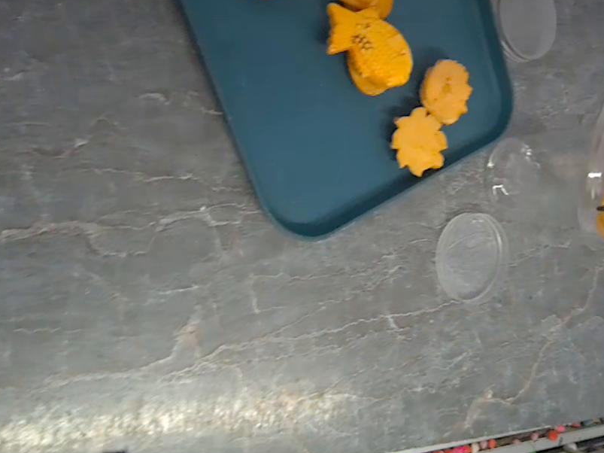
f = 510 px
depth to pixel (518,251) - 0.397 m
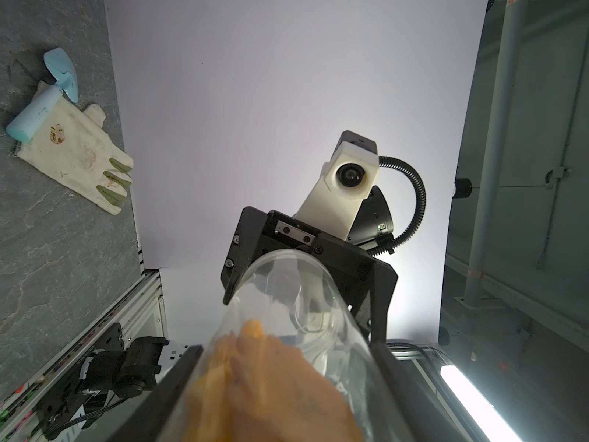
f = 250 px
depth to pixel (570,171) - 2.075 m
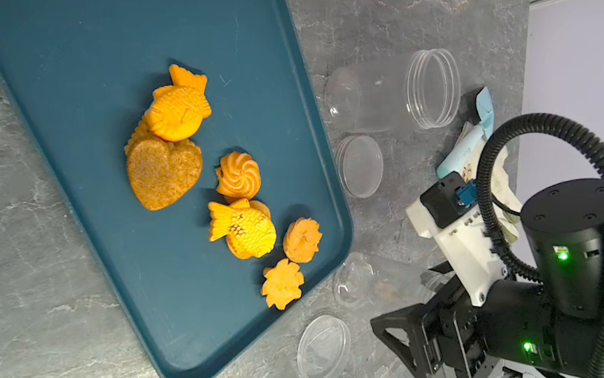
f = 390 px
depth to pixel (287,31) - 0.357 m
